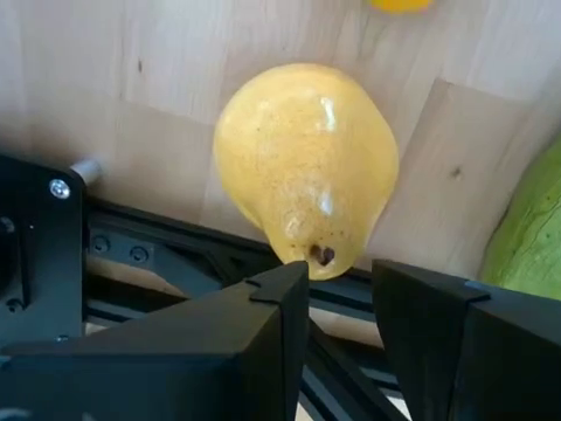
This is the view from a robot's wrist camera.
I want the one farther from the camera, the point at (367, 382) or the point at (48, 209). The point at (48, 209).
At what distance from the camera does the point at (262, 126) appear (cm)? 13.2 cm.
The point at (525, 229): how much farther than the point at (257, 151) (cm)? 3.2 cm.
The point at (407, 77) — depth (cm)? 16.8 cm.
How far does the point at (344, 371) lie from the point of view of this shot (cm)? 14.7 cm.
